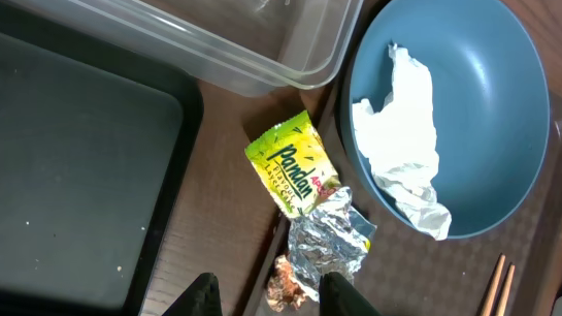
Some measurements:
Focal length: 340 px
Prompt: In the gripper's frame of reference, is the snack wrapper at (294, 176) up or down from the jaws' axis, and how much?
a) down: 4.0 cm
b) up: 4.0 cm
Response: a)

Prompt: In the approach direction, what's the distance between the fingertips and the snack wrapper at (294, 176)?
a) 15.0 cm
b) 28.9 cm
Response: a)

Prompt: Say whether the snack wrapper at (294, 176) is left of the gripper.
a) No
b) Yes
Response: a)

